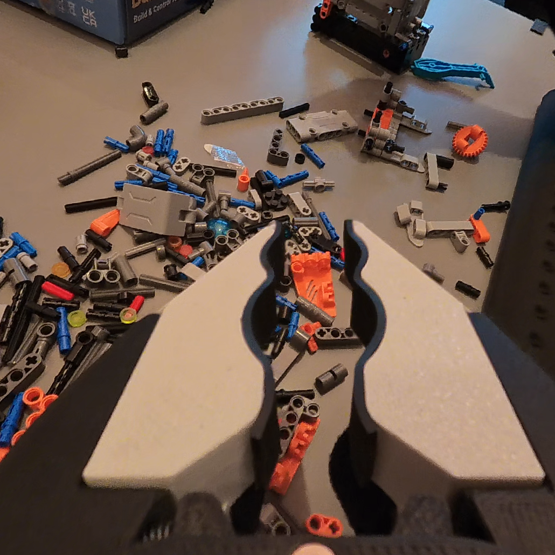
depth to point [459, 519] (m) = 0.061
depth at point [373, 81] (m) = 0.410
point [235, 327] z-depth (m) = 0.092
